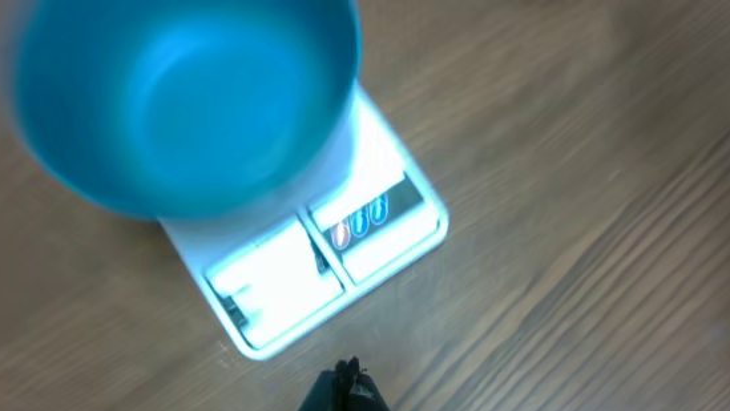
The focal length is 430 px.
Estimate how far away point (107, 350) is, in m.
0.274
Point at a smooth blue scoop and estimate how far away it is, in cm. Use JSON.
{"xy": [181, 95], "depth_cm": 26.8}
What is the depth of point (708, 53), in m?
0.315
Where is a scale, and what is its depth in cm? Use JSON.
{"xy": [287, 261], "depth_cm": 26.6}
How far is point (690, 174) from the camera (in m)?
0.296
